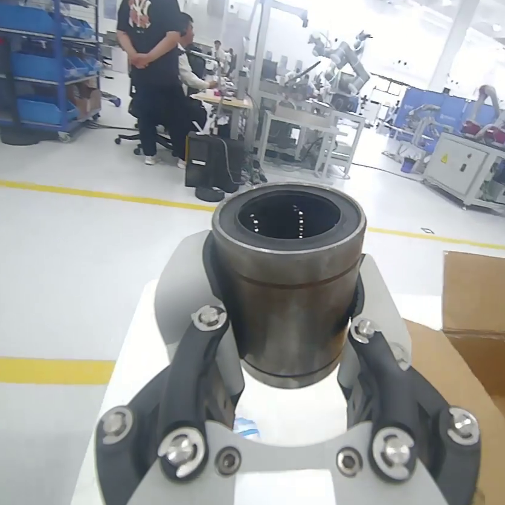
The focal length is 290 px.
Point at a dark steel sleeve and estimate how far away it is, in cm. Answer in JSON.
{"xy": [289, 284], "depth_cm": 8.8}
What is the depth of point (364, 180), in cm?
432.6
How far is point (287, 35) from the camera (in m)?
4.066
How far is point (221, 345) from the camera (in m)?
0.087
